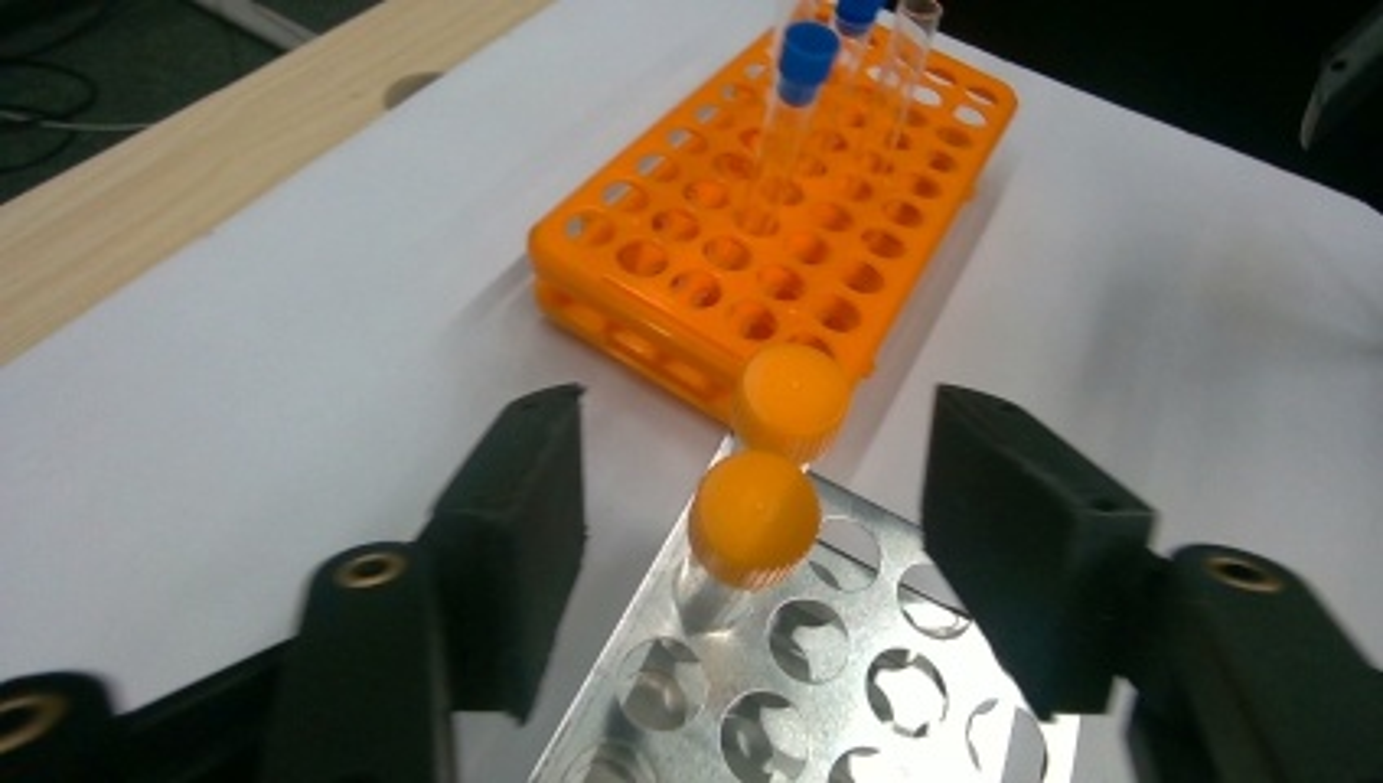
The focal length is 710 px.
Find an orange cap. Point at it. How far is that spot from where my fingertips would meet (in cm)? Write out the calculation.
Where the fingertips would meet: at (752, 438), depth ≈ 11.4 cm
Orange cap: at (755, 510), depth ≈ 11.3 cm
Forward = object depth - fingertip depth = 11.3 - 11.4 = -0.1 cm
Right of the fingertips ≈ 0.0 cm
Down from the fingertips ≈ 1.1 cm
Total distance = √(forward² + right² + down²) = √((-0.1)² + 0.0² + 1.1²) = 1.1 cm
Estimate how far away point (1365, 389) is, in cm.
33.7
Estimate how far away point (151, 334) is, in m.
0.258
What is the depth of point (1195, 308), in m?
0.351
